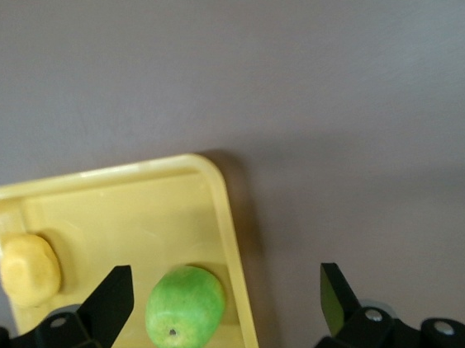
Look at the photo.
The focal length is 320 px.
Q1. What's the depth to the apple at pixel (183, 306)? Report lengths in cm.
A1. 31

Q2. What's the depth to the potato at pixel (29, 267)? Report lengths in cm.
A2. 37

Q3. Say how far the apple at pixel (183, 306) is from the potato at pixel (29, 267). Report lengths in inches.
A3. 8

